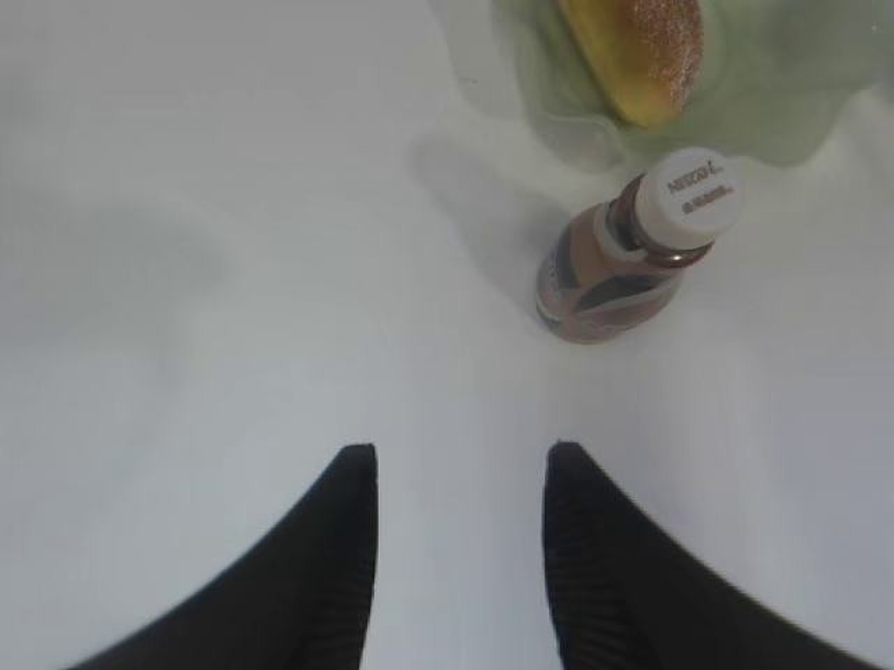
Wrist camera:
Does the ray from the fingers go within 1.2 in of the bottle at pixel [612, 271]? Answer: no
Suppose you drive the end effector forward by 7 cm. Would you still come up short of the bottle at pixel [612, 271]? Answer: yes
